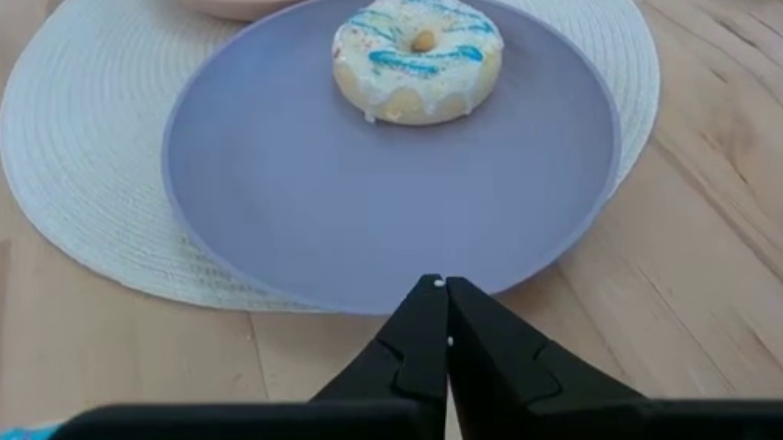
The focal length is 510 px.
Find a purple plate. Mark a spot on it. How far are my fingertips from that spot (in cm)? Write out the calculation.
Where the fingertips would meet: at (443, 295), depth ≈ 10.9 cm
Purple plate: at (361, 192), depth ≈ 22.1 cm
Forward = object depth − fingertip depth = 22.1 − 10.9 = 11.2 cm
Right of the fingertips ≈ -2.5 cm
Down from the fingertips ≈ -2.6 cm
Distance = √(forward² + right² + down²) = √(11.2² + (-2.5)² + (-2.6)²) = 11.8 cm
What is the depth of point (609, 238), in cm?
20.9
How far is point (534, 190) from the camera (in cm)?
21.4
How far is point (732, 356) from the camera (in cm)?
17.7
